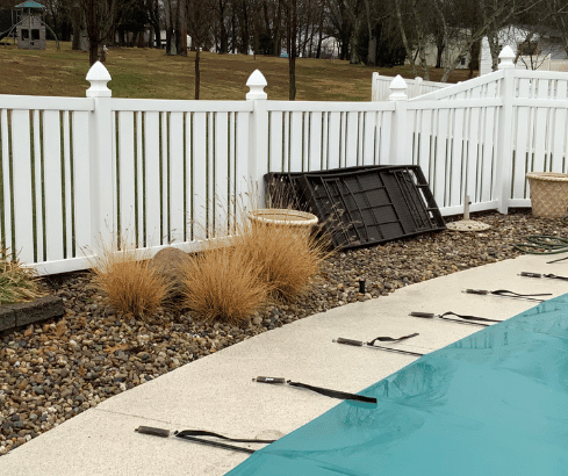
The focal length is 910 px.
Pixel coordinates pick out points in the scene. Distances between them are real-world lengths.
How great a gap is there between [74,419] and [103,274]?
5.52 ft

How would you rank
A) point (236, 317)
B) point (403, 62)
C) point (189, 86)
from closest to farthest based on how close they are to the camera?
point (236, 317) < point (189, 86) < point (403, 62)

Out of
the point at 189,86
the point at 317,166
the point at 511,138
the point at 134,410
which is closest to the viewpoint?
the point at 134,410

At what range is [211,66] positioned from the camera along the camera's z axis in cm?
2912

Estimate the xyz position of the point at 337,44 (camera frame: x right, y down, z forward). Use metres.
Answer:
(2.67, -9.80, 46.75)

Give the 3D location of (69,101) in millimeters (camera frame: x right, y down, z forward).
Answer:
(-1501, -954, 6288)

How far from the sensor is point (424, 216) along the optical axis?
9378mm

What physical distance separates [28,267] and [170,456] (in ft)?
8.63

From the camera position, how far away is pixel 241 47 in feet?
156

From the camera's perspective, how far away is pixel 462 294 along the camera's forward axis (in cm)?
712

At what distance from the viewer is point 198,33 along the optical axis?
18.5 meters

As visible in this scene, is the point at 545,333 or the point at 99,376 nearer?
the point at 99,376

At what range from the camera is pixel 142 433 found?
4.09 metres

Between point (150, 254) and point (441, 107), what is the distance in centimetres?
427

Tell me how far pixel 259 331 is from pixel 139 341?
34.0 inches

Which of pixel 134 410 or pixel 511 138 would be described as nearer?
pixel 134 410

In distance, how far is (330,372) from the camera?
507cm

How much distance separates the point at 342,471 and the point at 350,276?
3699 millimetres

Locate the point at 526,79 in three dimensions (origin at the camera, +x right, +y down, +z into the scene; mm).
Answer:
(2807, -1843, 10907)

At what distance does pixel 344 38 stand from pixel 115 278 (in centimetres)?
3747

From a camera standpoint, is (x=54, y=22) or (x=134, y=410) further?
(x=54, y=22)

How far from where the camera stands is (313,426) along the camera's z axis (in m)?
4.30

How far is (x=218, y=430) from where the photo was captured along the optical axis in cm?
417
